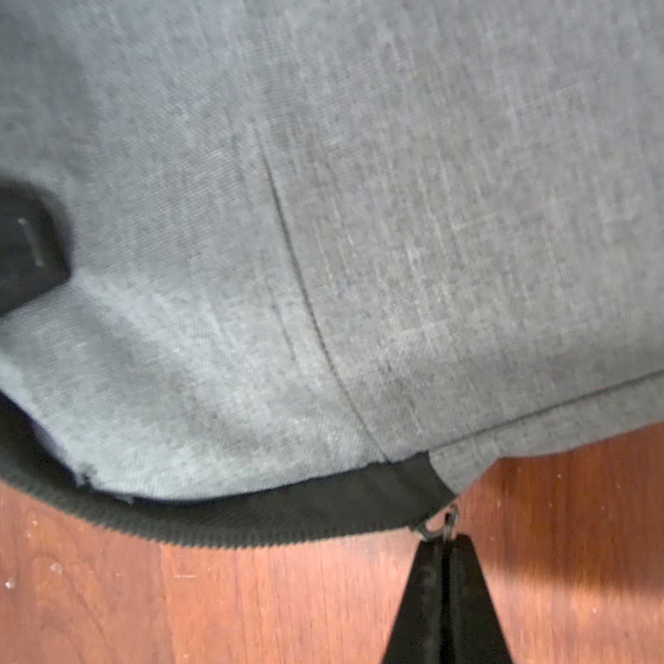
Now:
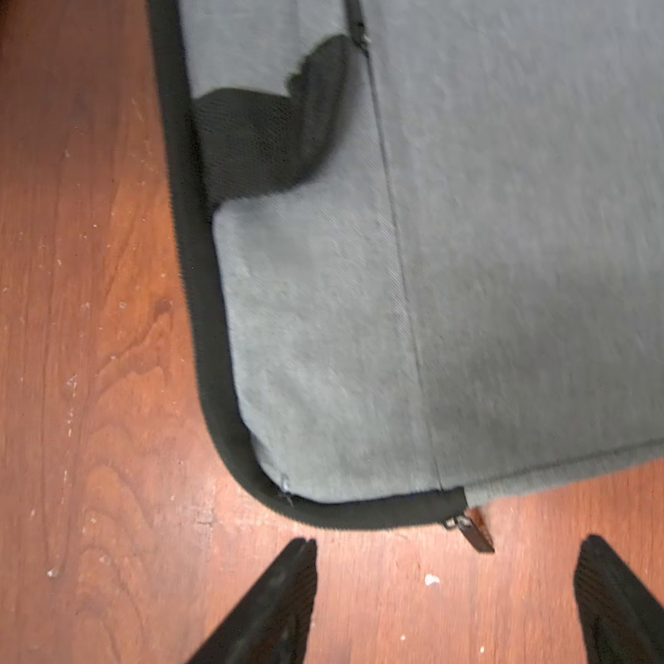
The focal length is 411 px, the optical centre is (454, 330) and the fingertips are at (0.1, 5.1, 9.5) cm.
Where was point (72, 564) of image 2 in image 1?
[26, 573]
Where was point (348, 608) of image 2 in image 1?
[339, 629]
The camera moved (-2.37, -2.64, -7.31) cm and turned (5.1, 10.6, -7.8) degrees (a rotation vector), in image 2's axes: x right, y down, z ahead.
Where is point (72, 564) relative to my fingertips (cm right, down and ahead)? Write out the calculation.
Match in image 1: (26, 573)
Lens distortion: small
Without the rotation = (26, 573) rotated by (-5.1, -10.6, 7.8) degrees = (-261, 615)
Parallax in x = -261 - 72 = -333 px
Pixels from centre = -261 - 454 = -715 px
Depth = (focal length × move right - pixels from centre × move ahead) / parallax = (411 × (-2.37) - (-715) × (-7.31)) / (-333) = (-974.07 - 5226.65) / (-333) = -6200.72 / (-333) = 18.6 cm
Right of the camera ≈ -17.3 cm
Down from the camera ≈ 9.9 cm
Offset = (right, down, depth) - fingertips = (-17.3, 9.9, 18.6) - (0.1, 5.1, 9.5) = (-17.4, 4.8, 9.1) cm
Between the fingers? no
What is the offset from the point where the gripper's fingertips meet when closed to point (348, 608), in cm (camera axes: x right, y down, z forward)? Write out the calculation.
Match in image 1: (339, 629)
Lens distortion: small
Without the rotation = (339, 629) rotated by (-5.1, -10.6, 7.8) degrees = (188, 692)
Parallax in x = 188 - 348 = -160 px
Pixels from centre = 188 - 454 = -266 px
Depth = (focal length × move right - pixels from centre × move ahead) / parallax = (411 × (-2.37) - (-266) × (-7.31)) / (-160) = (-974.07 - 1944.46) / (-160) = -2918.53 / (-160) = 18.2 cm
Right of the camera ≈ -4.7 cm
Down from the camera ≈ 11.5 cm
Offset = (right, down, depth) - fingertips = (-4.7, 11.5, 18.2) - (0.1, 5.1, 9.5) = (-4.8, 6.4, 8.7) cm
Between the fingers? no
